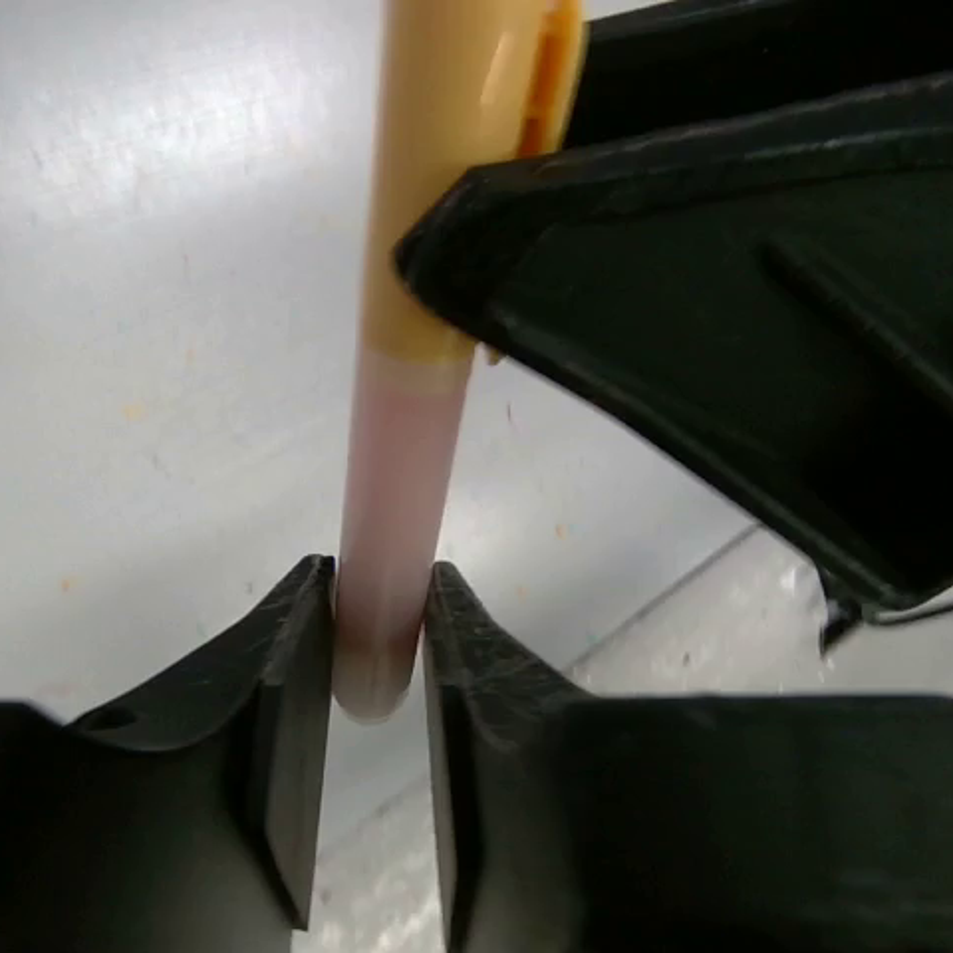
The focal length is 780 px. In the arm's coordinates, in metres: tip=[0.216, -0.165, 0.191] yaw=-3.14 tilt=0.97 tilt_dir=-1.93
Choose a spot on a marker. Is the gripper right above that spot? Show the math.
Marker: pixel (479, 74)
Going straight down, the gripper lands at: (188, 525)
Offset right in the picture ≈ -0.024 m (measured parallel to the ground, though from here the point appears right of the landing spot)
Offset up in the picture ≈ 0.055 m
Picture right, in the arm's axes = (cos(yaw), sin(yaw)) = (cos(-3.14), sin(-3.14)) = (-1.000, -0.002)
Picture up, in the arm's axes = (-sin(yaw), cos(yaw)) = (0.002, -1.000)
Move = offset right × picture right + offset up × picture up = -0.024 × (-1.000, -0.002) + 0.055 × (0.002, -1.000) = (0.024, -0.055) m
Goal = tip + move = (0.216, -0.165) + (0.024, -0.055) = (0.240, -0.220) m
Length of the move = √(0.024² + (-0.055)²) = 0.060 m
Lined up (within 0.02 m)? 0.060 ≥ 0.02, so no
